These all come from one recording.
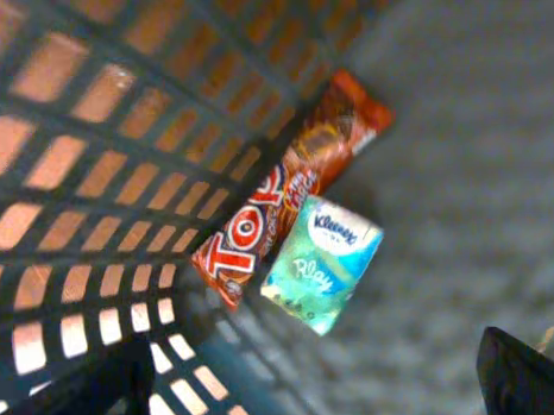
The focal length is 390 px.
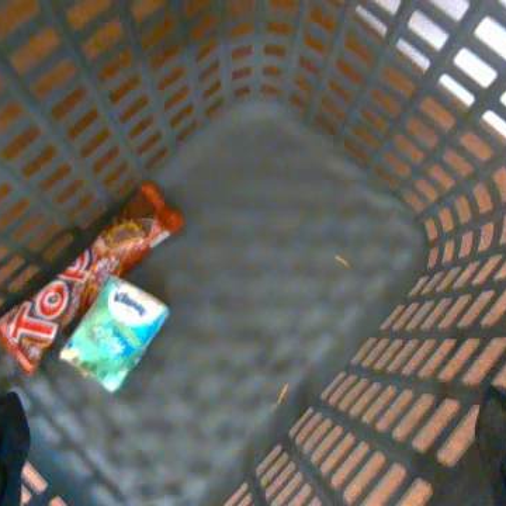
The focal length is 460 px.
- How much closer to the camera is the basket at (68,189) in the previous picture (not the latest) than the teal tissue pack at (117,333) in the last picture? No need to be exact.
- 0.17 m
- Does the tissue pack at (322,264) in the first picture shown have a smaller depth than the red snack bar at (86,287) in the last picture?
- yes
